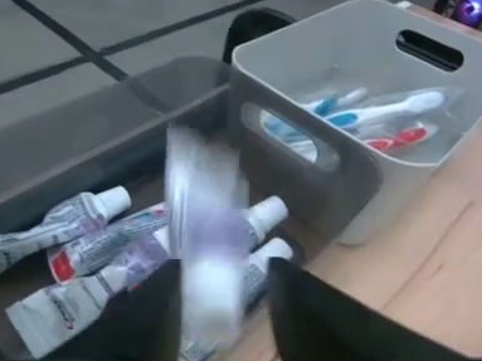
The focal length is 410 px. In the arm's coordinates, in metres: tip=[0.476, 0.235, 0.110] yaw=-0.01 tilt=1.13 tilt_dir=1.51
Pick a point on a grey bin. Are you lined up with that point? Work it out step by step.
Grey bin: at (472, 93)
Spot straight below the gripper: (216, 317)
Offset right in the picture: about 0.209 m
Offset up in the picture: about 0.207 m
Picture right, in the arm's axes = (cos(yaw), sin(yaw)) = (cos(-0.01), sin(-0.01)) = (1.000, -0.010)
Picture up, in the arm's axes = (-sin(yaw), cos(yaw)) = (0.010, 1.000)
Move = offset right * picture right + offset up * picture up = 0.209 * (1.000, -0.010) + 0.207 * (0.010, 1.000) = (0.211, 0.205) m
Goal = tip + move = (0.476, 0.235) + (0.211, 0.205) = (0.687, 0.440) m
Distance to move = sqrt(0.211^2 + 0.205^2) = 0.294 m
Lined up (within 0.02 m)? 0.294 >= 0.02, so no
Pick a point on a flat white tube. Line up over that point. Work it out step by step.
Flat white tube: at (205, 239)
Spot straight below the gripper: (216, 317)
Offset right in the picture: about -0.002 m
Offset up in the picture: about 0.027 m
Picture right, in the arm's axes = (cos(yaw), sin(yaw)) = (cos(-0.01), sin(-0.01)) = (1.000, -0.010)
Picture up, in the arm's axes = (-sin(yaw), cos(yaw)) = (0.010, 1.000)
Move = offset right * picture right + offset up * picture up = -0.002 * (1.000, -0.010) + 0.027 * (0.010, 1.000) = (-0.002, 0.027) m
Goal = tip + move = (0.476, 0.235) + (-0.002, 0.027) = (0.474, 0.262) m
Distance to move = sqrt((-0.002)^2 + 0.027^2) = 0.027 m
Lined up to begin with (within 0.02 m)? 0.027 >= 0.02, so no
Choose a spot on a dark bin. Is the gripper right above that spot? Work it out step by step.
Dark bin: at (25, 167)
Spot straight below the gripper: (216, 317)
Offset right in the picture: about -0.101 m
Offset up in the picture: about 0.118 m
Picture right, in the arm's axes = (cos(yaw), sin(yaw)) = (cos(-0.01), sin(-0.01)) = (1.000, -0.010)
Picture up, in the arm's axes = (-sin(yaw), cos(yaw)) = (0.010, 1.000)
Move = offset right * picture right + offset up * picture up = -0.101 * (1.000, -0.010) + 0.118 * (0.010, 1.000) = (-0.100, 0.119) m
Goal = tip + move = (0.476, 0.235) + (-0.100, 0.119) = (0.376, 0.354) m
Distance to move = sqrt((-0.100)^2 + 0.119^2) = 0.155 m
Lined up (within 0.02 m)? 0.155 >= 0.02, so no
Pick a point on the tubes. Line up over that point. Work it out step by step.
Tubes: at (82, 250)
Spot straight below the gripper: (216, 317)
Offset right in the picture: about -0.060 m
Offset up in the picture: about 0.067 m
Picture right, in the arm's axes = (cos(yaw), sin(yaw)) = (cos(-0.01), sin(-0.01)) = (1.000, -0.010)
Picture up, in the arm's axes = (-sin(yaw), cos(yaw)) = (0.010, 1.000)
Move = offset right * picture right + offset up * picture up = -0.060 * (1.000, -0.010) + 0.067 * (0.010, 1.000) = (-0.059, 0.068) m
Goal = tip + move = (0.476, 0.235) + (-0.059, 0.068) = (0.417, 0.303) m
Distance to move = sqrt((-0.059)^2 + 0.068^2) = 0.090 m
Lined up to begin with (within 0.02 m)? 0.090 >= 0.02, so no
